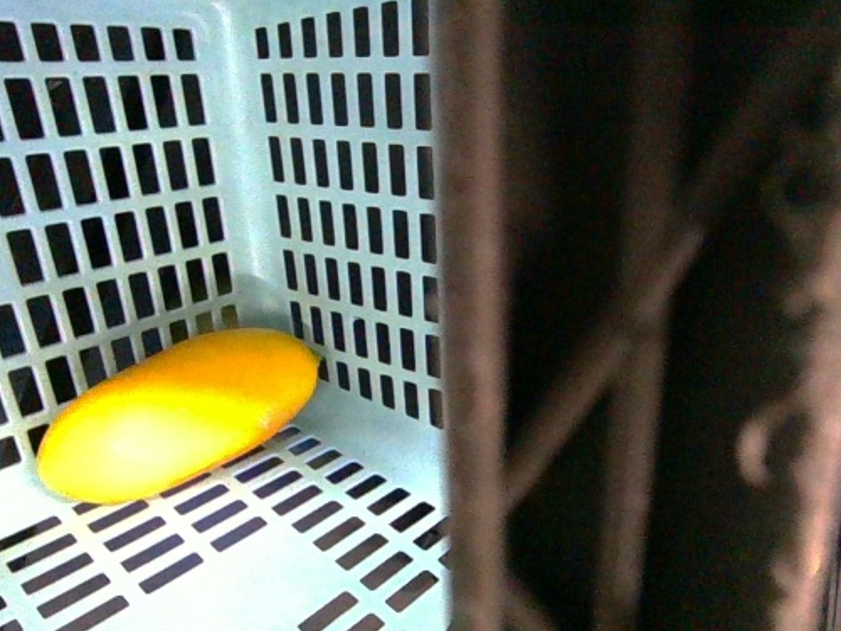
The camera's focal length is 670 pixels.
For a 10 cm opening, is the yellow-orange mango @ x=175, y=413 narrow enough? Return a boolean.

true

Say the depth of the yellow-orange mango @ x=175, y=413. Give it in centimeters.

Around 26.9 cm.

